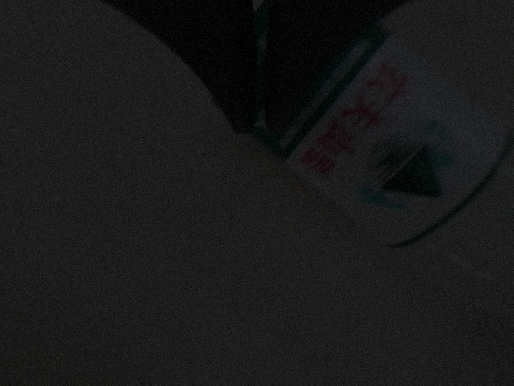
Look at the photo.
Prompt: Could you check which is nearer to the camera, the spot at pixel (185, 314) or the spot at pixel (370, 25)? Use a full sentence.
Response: Measured from the camera, the closer of the spot at pixel (185, 314) and the spot at pixel (370, 25) is the spot at pixel (370, 25).

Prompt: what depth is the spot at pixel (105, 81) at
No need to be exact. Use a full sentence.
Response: From the viewpoint of this photo, the spot at pixel (105, 81) is 181 millimeters away.

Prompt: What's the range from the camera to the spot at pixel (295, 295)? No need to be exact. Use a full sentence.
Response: The spot at pixel (295, 295) sits 187 millimeters from the camera.

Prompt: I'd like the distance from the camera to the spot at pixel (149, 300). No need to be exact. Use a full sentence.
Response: The depth of the spot at pixel (149, 300) is 180 millimeters.

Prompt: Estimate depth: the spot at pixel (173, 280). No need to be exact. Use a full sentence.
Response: As far as I can tell, the spot at pixel (173, 280) is 182 millimeters from the camera.

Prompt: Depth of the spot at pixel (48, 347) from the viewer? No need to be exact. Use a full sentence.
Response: The estimated depth of the spot at pixel (48, 347) from the camera is 175 millimeters.

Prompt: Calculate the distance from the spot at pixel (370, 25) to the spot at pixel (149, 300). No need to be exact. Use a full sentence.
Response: The real-world distance between the spot at pixel (370, 25) and the spot at pixel (149, 300) is approximately 151 millimeters.

